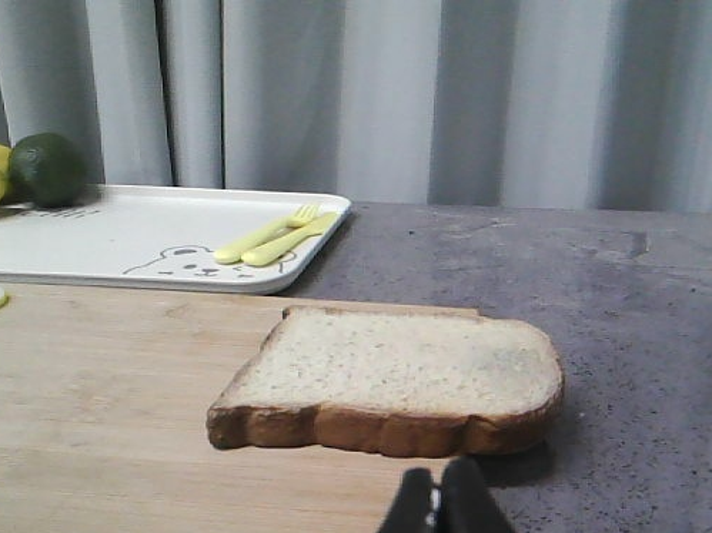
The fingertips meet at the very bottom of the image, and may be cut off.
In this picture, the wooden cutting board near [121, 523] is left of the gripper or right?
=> Hmm, left.
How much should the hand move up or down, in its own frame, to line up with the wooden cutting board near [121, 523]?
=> Go 2.8 in down.
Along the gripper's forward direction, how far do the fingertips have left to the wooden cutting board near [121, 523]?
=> It's 3.8 in.
